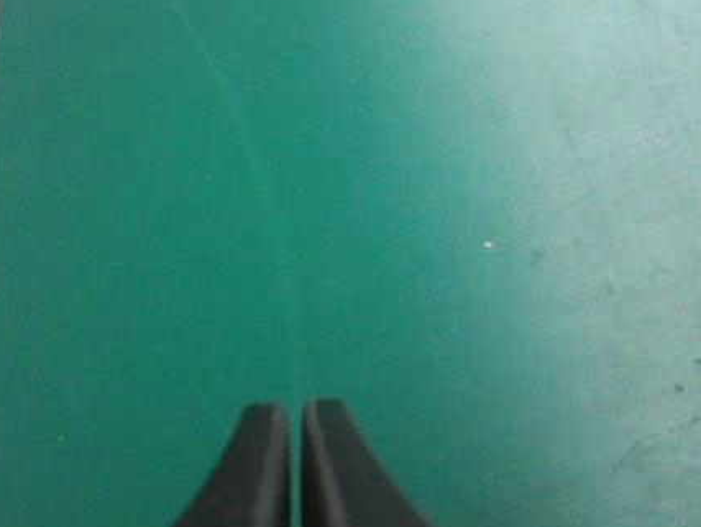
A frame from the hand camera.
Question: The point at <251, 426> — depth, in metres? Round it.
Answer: 0.11 m or so.

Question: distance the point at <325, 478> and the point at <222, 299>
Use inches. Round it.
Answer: Straight line: 10 in.

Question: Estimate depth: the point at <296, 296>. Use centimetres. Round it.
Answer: The point at <296, 296> sits about 33 cm away.

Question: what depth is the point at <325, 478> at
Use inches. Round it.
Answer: Roughly 4 in from the viewpoint.

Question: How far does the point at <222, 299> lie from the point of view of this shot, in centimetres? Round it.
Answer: Around 34 cm.

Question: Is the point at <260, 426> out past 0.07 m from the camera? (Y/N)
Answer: Y

